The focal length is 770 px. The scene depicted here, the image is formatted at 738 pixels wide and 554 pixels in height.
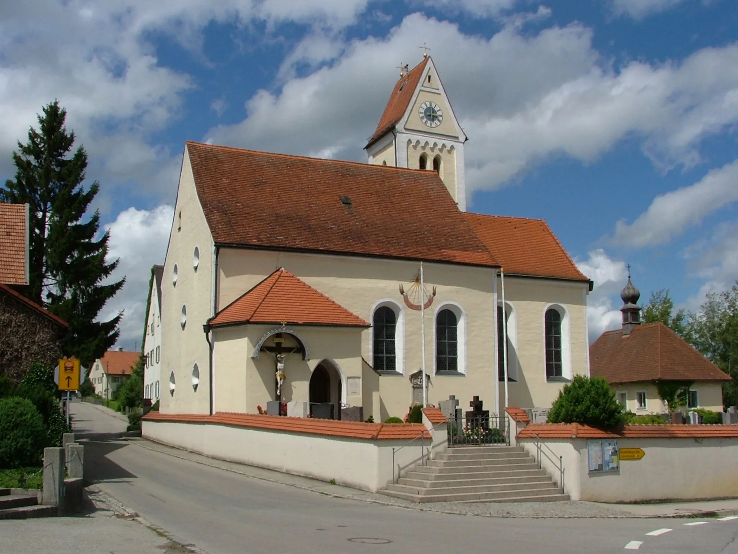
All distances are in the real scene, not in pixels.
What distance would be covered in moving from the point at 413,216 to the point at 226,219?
800 centimetres

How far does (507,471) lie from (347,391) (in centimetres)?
794

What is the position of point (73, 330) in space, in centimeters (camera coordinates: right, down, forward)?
(-1325, 241, 3459)

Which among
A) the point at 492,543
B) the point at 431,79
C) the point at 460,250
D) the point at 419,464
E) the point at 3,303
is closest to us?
the point at 492,543

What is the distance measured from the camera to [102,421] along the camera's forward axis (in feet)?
176

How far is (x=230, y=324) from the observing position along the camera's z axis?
24.3 meters

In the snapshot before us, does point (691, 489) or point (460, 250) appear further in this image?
point (460, 250)

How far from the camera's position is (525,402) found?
31812 mm

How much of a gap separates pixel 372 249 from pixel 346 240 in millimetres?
1017

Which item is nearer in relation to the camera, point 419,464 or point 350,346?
point 419,464

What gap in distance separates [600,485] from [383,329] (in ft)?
40.5

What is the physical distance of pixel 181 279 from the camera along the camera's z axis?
3055 cm

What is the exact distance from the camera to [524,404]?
31.8 meters

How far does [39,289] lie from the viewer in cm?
3450

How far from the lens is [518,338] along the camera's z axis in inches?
1268

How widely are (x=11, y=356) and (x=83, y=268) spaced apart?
46.4ft

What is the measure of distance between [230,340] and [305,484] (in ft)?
26.6

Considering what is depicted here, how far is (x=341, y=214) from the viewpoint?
97.2 ft

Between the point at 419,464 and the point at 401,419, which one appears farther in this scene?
the point at 401,419

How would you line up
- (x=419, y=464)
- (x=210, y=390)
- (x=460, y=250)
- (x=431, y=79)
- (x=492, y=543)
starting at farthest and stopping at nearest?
(x=431, y=79) → (x=460, y=250) → (x=210, y=390) → (x=419, y=464) → (x=492, y=543)

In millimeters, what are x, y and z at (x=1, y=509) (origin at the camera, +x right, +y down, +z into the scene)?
(-5806, 3664, 12195)

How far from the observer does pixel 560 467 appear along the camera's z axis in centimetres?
1769

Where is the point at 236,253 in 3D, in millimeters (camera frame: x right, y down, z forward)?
(-4544, -795, 26406)
